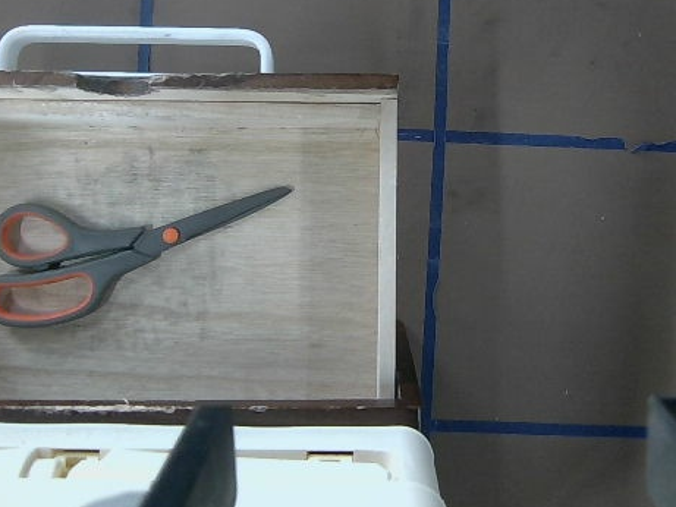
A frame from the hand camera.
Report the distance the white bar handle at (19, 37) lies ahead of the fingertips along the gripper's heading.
About 0.268 meters.

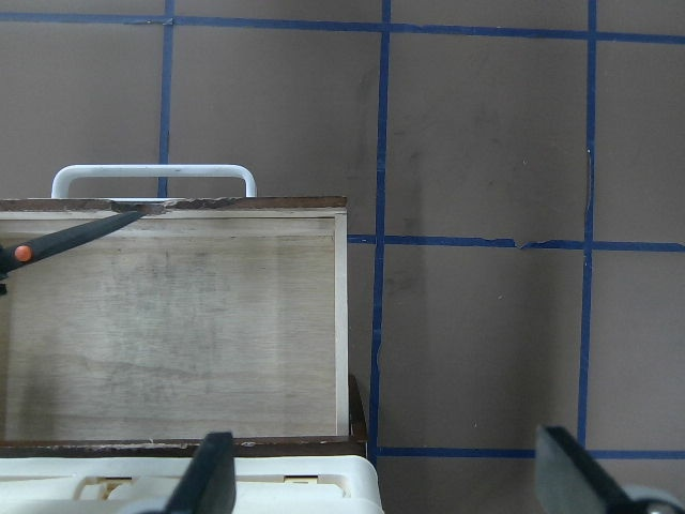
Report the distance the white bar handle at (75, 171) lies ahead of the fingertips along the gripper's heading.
About 0.263 meters.

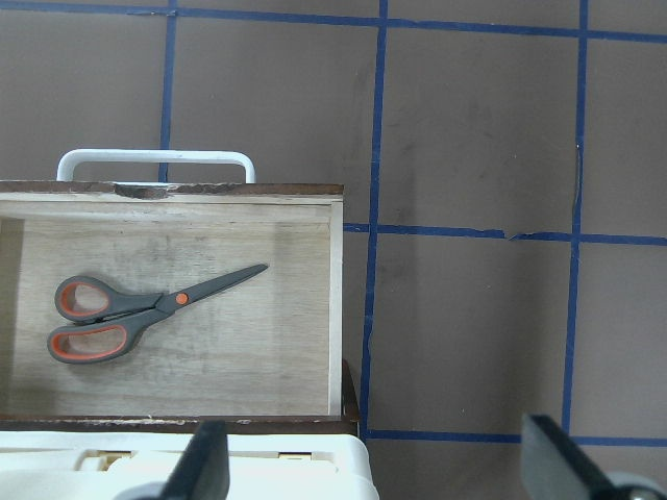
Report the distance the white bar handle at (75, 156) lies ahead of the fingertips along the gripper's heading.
About 0.266 meters.

